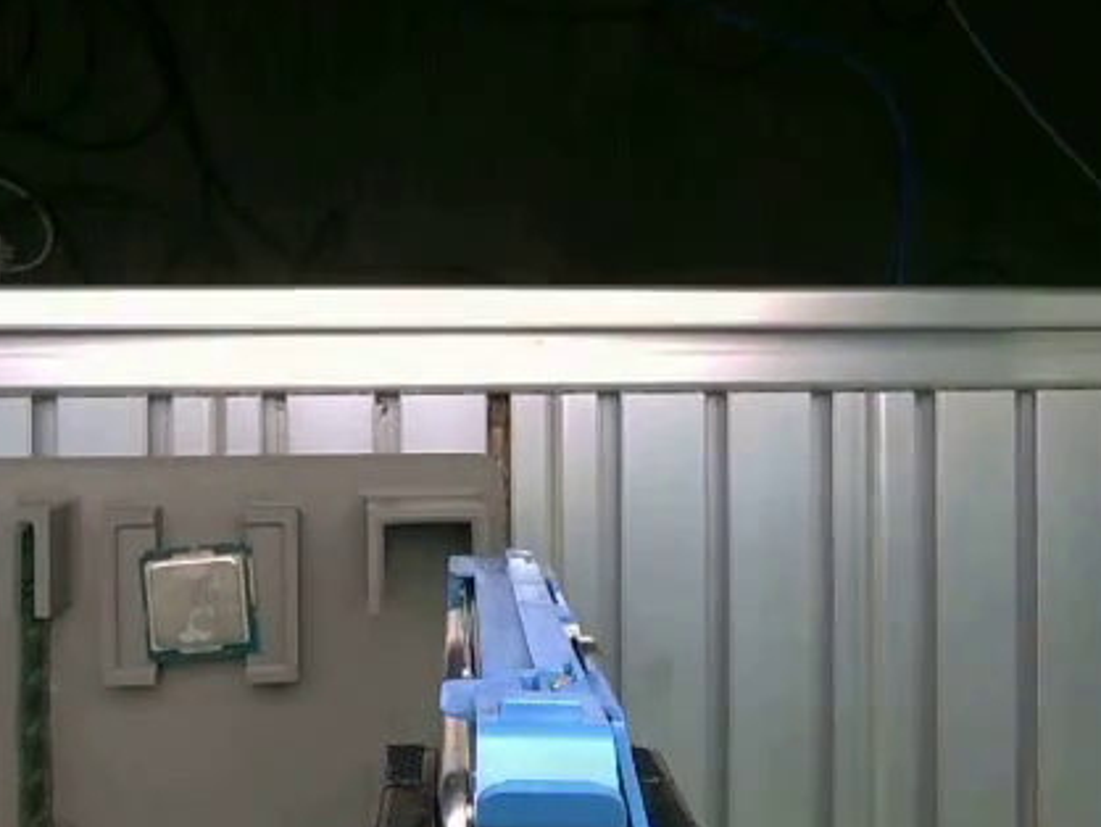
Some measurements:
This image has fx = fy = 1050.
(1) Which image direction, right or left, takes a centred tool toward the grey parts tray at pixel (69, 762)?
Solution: left
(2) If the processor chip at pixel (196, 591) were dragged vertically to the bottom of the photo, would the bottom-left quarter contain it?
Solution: yes
